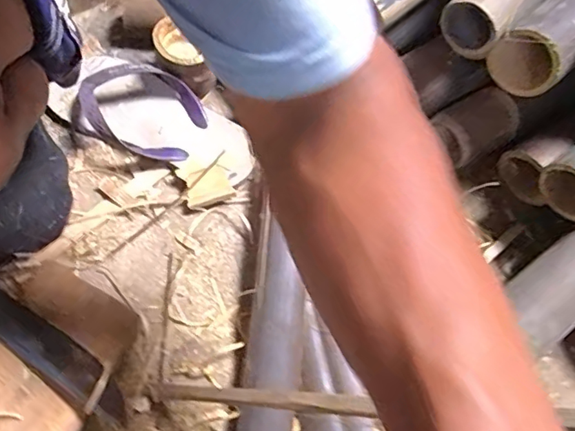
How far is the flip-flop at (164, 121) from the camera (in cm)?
57.8
